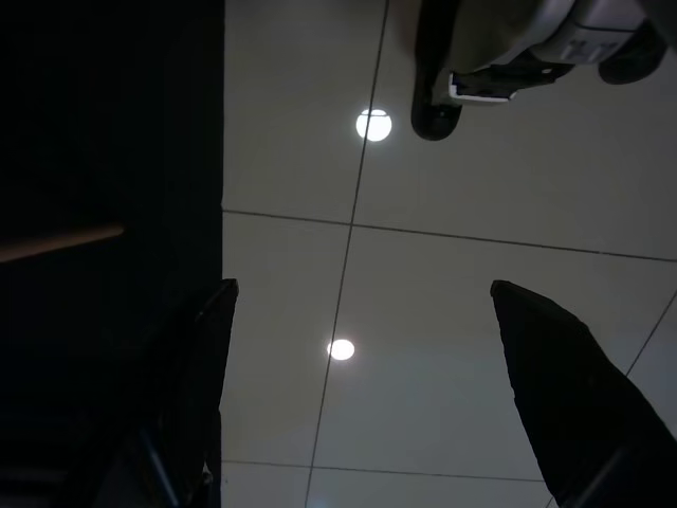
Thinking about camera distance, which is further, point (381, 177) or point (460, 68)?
point (381, 177)

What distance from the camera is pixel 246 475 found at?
0.94 m

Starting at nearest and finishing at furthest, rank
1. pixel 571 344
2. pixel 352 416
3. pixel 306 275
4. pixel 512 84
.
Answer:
pixel 571 344 → pixel 512 84 → pixel 306 275 → pixel 352 416

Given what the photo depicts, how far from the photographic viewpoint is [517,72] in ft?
1.08

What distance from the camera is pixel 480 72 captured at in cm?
34.2

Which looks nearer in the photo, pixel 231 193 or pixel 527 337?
pixel 527 337

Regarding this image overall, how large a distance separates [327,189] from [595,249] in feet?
1.47

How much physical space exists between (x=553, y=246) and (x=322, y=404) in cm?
52.2

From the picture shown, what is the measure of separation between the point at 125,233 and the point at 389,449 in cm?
67.1

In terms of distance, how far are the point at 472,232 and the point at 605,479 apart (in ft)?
2.12

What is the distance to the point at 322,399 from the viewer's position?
855mm

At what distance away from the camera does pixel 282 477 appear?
37.11 inches

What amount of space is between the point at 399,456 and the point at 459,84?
788 mm

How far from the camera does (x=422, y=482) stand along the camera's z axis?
3.113 ft

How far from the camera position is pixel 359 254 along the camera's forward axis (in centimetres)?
71.2

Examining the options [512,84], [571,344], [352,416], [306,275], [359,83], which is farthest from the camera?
[352,416]

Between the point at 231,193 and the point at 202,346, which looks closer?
the point at 202,346

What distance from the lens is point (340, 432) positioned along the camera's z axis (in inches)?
35.08

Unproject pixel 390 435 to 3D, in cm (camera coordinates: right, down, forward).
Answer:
(10.1, 38.0, 89.6)

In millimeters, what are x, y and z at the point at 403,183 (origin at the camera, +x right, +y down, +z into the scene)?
(93, -105, 653)

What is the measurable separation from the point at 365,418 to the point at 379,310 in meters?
0.26

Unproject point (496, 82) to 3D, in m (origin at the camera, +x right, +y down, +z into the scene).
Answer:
(0.127, -0.140, 0.352)

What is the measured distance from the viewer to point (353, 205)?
670 millimetres
